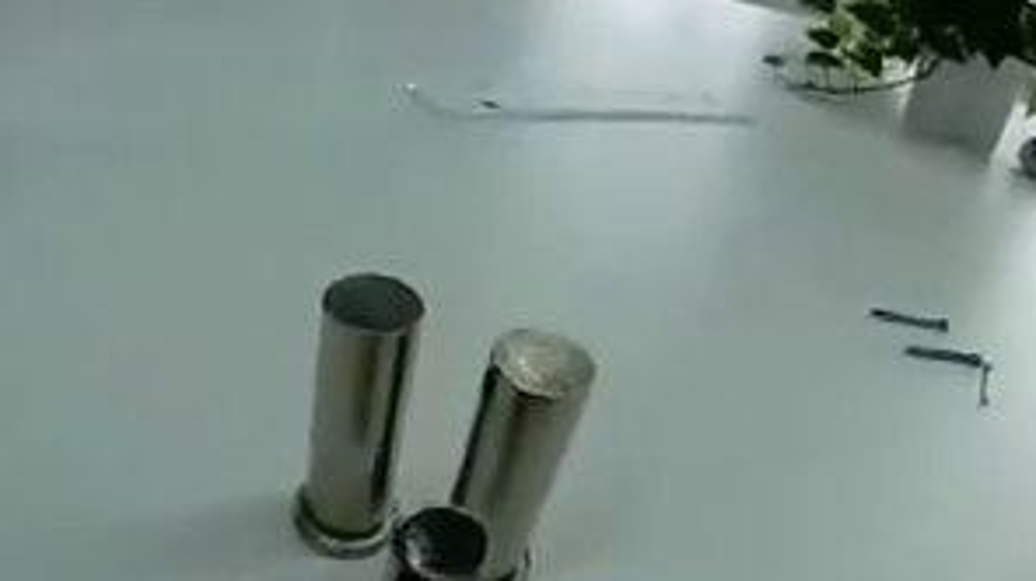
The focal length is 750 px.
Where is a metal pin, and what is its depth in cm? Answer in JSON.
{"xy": [369, 313], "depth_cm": 13.6}
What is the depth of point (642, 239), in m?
0.325
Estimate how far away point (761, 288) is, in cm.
30.6
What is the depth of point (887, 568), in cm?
18.0
